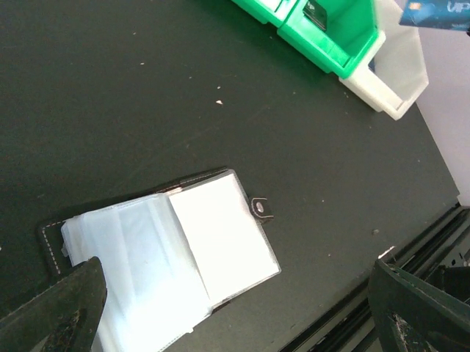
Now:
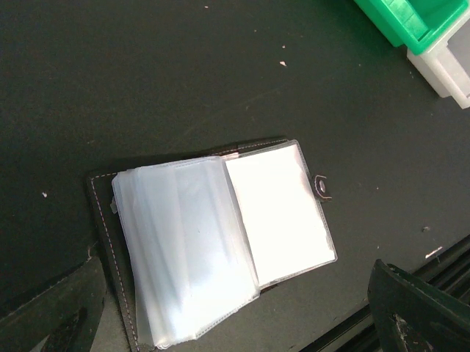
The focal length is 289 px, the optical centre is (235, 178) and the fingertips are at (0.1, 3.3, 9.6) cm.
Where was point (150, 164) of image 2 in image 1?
[95, 209]
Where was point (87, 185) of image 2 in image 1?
[39, 234]
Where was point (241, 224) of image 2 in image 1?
[189, 250]
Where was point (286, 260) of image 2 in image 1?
[236, 278]
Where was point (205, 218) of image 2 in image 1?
[151, 249]
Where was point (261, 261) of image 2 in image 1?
[211, 281]
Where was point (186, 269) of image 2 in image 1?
[134, 297]
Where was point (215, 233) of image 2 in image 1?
[162, 262]
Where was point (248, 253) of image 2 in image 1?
[198, 276]
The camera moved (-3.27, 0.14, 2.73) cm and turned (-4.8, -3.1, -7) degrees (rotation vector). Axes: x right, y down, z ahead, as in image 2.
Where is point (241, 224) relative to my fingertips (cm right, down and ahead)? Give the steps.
Match in image 1: (189, 250)
Lens distortion: small
Without the rotation = (189, 250) rotated by (4.8, 3.1, 7) degrees = (199, 219)
Shift in x = 199 - 241 = -42 px
Pixels from centre = 199 - 235 = -36 px
Depth = (focal length * move right - pixels from centre * move ahead) / shift = (289 * (-3.27) - (-36) * 2.73) / (-42) = (-945.03 - (-98.28)) / (-42) = -846.75 / (-42) = 20.2 cm
Right of the camera = (x - centre x) * depth / focal length = (241 - 235) * 20.2 / 289 = 0.4 cm
Down from the camera = (y - centre y) * depth / focal length = (224 - 178) * 20.2 / 289 = 3.2 cm
From the fingertips = (right, down, depth) - fingertips = (0.4, 3.2, 20.2) - (0.1, 3.3, 9.6) = (0.3, -0.1, 10.6) cm
Is that point where the fingertips would close? no
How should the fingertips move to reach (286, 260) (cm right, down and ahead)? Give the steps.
Match in image 1: (236, 278)
Lens distortion: small
Without the rotation = (236, 278) rotated by (4.8, 3.1, 7) degrees = (241, 252)
Shift in x = 241 - 286 = -45 px
Pixels from centre = 241 - 235 = 6 px
Depth = (focal length * move right - pixels from centre * move ahead) / shift = (289 * (-3.27) - 6 * 2.73) / (-45) = (-945.03 - 16.38) / (-45) = -961.41 / (-45) = 21.4 cm
Right of the camera = (x - centre x) * depth / focal length = (286 - 235) * 21.4 / 289 = 3.8 cm
Down from the camera = (y - centre y) * depth / focal length = (260 - 178) * 21.4 / 289 = 6.1 cm
From the fingertips = (right, down, depth) - fingertips = (3.8, 6.1, 21.4) - (0.1, 3.3, 9.6) = (3.7, 2.8, 11.8) cm
Is that point where the fingertips would close? no
